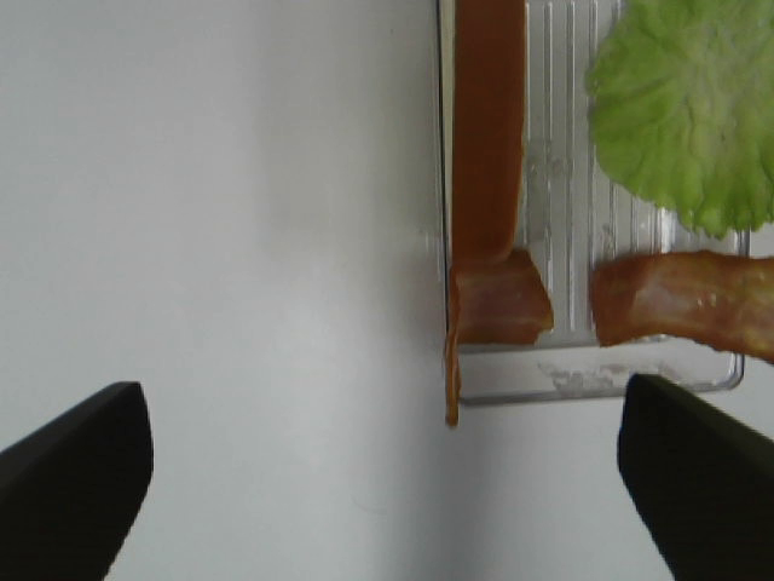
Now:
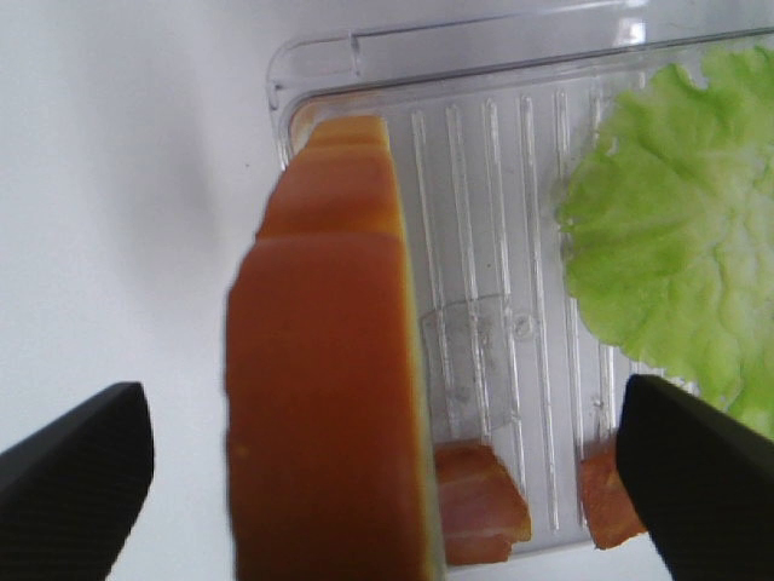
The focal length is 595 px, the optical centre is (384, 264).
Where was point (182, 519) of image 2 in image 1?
[312, 280]
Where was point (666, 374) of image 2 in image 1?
[655, 205]
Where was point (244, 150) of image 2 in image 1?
[387, 23]
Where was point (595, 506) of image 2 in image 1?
[601, 306]
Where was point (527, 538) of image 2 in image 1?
[550, 327]
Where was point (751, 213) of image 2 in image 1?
[708, 68]
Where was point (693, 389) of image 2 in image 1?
[677, 223]
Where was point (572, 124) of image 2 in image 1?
[599, 25]
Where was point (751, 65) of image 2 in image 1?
out of view
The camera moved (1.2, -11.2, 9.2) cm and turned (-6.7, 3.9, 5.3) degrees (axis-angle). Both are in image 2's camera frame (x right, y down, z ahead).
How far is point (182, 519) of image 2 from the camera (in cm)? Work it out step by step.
Same point in image 1: (312, 280)
Lens distortion: small
Without the rotation = (312, 280) rotated by (6.7, -3.9, -5.3) degrees = (269, 219)
Disparity in y = 219 − 519 = -300 px
Pixels from centre = 219 − 264 = -45 px
Depth = (focal length × move down − pixels from centre × move ahead) / disparity = (595 × (-11.2) − (-45) × 9.2) / (-300) = (-6664 − (-414)) / (-300) = -6250 / (-300) = 20.8 cm
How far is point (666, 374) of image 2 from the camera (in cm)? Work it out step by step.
Same point in image 1: (655, 205)
Lens distortion: small
Without the rotation = (655, 205) rotated by (6.7, -3.9, -5.3) degrees = (603, 113)
Disparity in y = 113 − 374 = -261 px
Pixels from centre = 113 − 264 = -151 px
Depth = (focal length × move down − pixels from centre × move ahead) / disparity = (595 × (-11.2) − (-151) × 9.2) / (-261) = (-6664 − (-1389.2)) / (-261) = -5274.8 / (-261) = 20.2 cm
